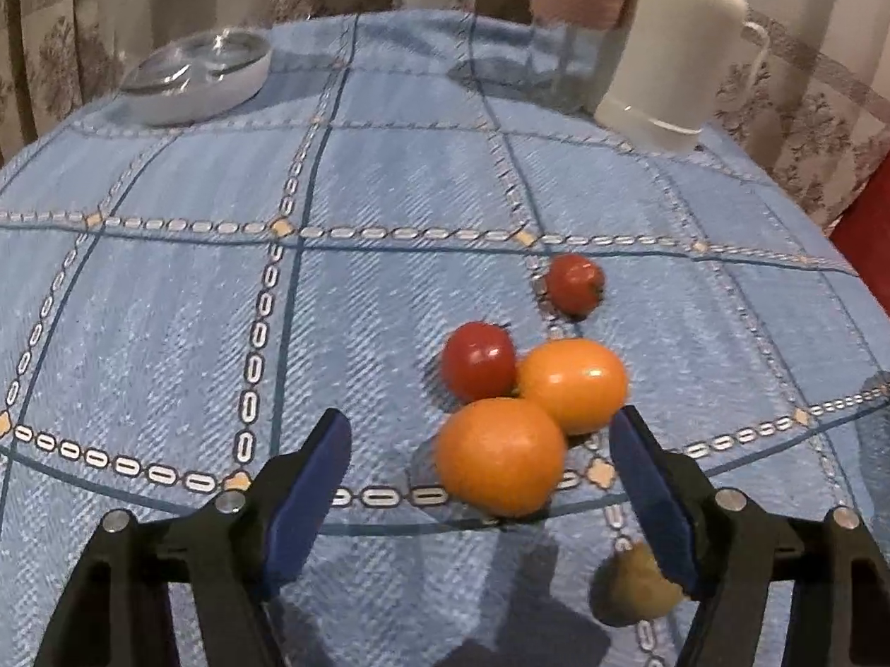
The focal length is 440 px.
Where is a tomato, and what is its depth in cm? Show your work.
Pixel: (478, 360)
Opposite edges: (439, 368), (516, 354)
Size in the image = √((516 − 439)² + (368 − 354)²) = 78 px
Actual size ≈ 2.7 cm
Depth = focal length × actual size / size in the image = 440 × 2.7 / 78 = 15.2 cm
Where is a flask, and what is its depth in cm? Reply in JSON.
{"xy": [679, 29], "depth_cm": 29.4}
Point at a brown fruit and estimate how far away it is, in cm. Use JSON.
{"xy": [629, 592], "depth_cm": 10.2}
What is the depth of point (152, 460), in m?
0.113
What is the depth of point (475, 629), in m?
0.103
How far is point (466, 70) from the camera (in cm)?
41.0
